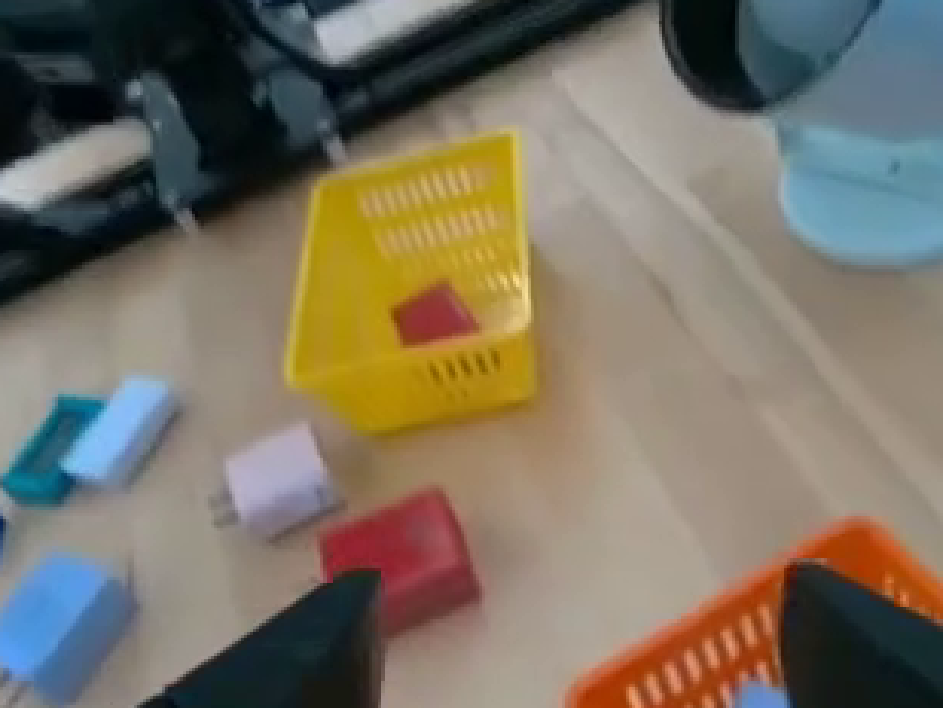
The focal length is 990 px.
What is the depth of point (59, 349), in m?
0.603
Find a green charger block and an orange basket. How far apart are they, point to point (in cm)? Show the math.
Green charger block: at (38, 483), depth ≈ 50.7 cm
Orange basket: at (648, 706), depth ≈ 31.1 cm
Gap in the image plane ≈ 29.0 cm
Depth gap = 50.7 − 31.1 = 19.6 cm
Total distance = √(gap in the image plane² + depth gap²) = √(29.0² + 19.6²) = 35.0 cm
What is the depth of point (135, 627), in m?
0.444
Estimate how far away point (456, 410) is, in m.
0.459
